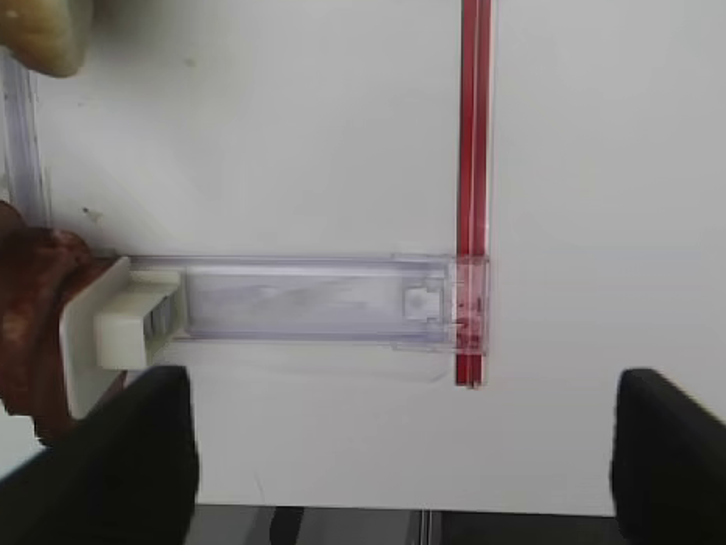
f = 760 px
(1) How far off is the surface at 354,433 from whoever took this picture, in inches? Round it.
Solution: 12 in
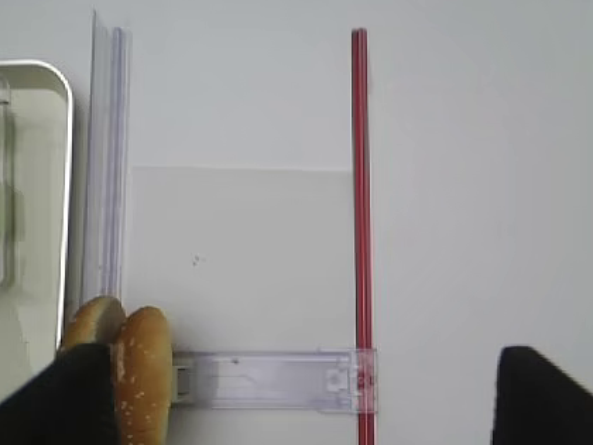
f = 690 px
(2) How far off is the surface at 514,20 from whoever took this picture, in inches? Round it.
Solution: 18 in
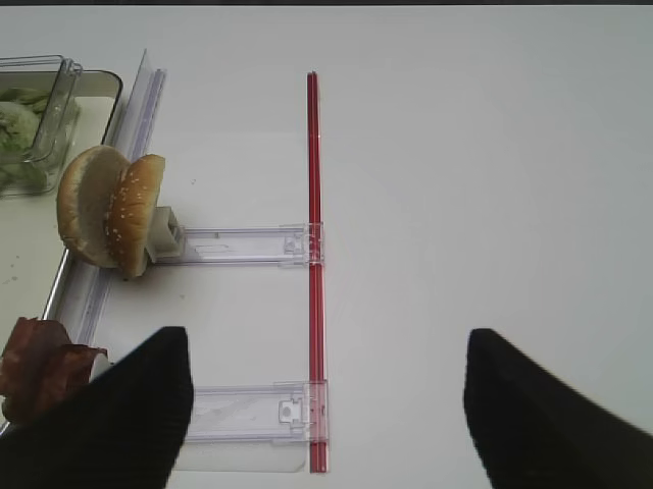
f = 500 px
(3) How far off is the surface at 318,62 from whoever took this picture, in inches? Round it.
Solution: 22 in
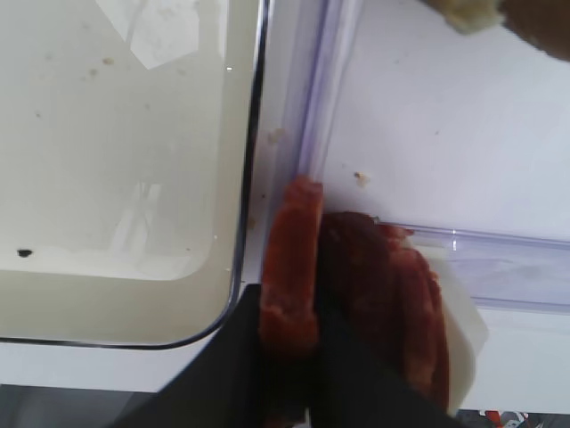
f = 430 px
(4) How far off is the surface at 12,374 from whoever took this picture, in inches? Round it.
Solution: 8 in
